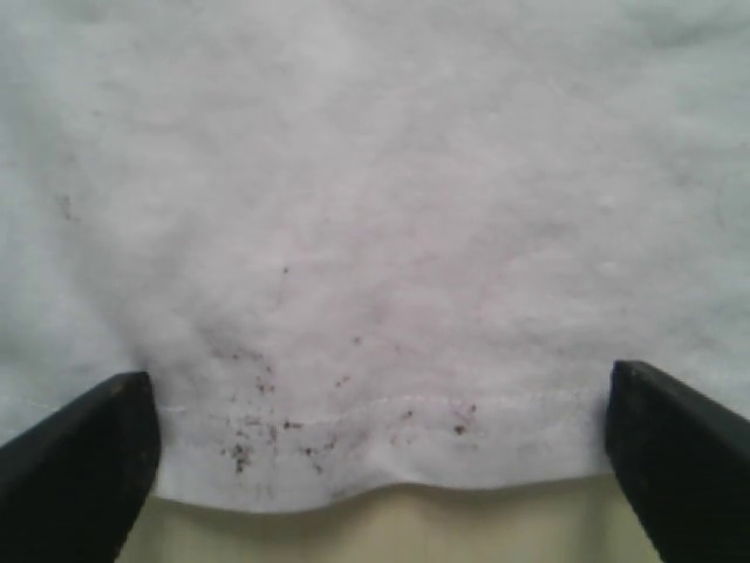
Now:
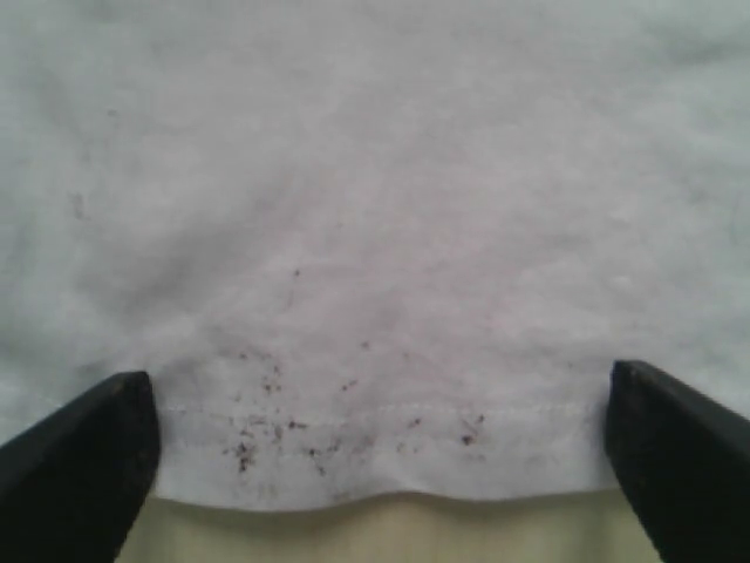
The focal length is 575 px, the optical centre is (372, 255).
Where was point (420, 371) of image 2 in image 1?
[407, 362]
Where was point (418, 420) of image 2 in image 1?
[411, 412]
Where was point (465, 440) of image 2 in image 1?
[458, 430]
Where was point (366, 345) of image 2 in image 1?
[357, 340]
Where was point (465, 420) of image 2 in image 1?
[457, 410]
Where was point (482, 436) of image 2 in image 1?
[474, 426]
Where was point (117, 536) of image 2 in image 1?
on the gripper
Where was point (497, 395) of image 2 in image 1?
[485, 386]
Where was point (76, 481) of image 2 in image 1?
on the gripper
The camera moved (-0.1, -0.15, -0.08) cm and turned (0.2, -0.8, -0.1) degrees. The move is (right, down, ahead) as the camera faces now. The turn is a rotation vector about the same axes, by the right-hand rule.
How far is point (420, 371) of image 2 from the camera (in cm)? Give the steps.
In image 1: (407, 362)
Lens distortion: small
With the camera's turn undone = (407, 362) rotated by (-0.2, 0.8, 0.1) degrees = (415, 364)
Disparity in y = 364 − 371 = -7 px, too small to triangulate
Depth by eye ≈ 12.2 cm
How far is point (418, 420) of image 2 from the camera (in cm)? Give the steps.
In image 1: (411, 412)
Lens distortion: small
With the camera's turn undone = (411, 412) rotated by (-0.2, 0.8, 0.1) degrees = (419, 414)
Disparity in y = 414 − 420 = -6 px, too small to triangulate
Depth by eye ≈ 12.1 cm
